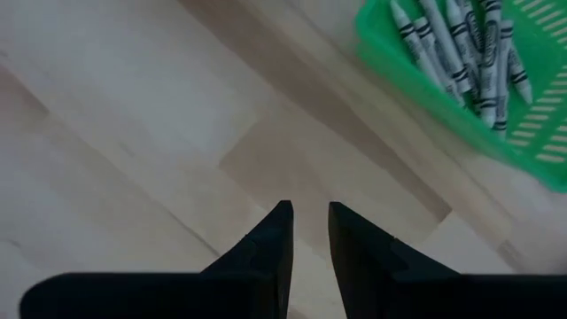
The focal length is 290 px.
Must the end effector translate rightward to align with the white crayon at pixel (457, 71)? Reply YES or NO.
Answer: YES
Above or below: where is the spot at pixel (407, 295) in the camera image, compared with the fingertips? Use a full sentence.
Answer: The spot at pixel (407, 295) appears below the fingertips in the camera image.
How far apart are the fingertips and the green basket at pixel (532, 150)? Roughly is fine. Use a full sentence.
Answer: The separation between the fingertips and the green basket measures 17 cm.
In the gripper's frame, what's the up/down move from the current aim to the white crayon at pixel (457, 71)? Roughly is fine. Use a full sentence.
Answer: The gripper's vertical error to the white crayon at pixel (457, 71), expressed in its own frame, is 4 cm up.
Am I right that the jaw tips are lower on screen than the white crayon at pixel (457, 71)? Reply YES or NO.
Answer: YES.
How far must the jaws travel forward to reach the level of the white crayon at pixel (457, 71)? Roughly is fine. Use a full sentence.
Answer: In the gripper's forward direction, the gap from the tips to the white crayon at pixel (457, 71) measures 11 cm.
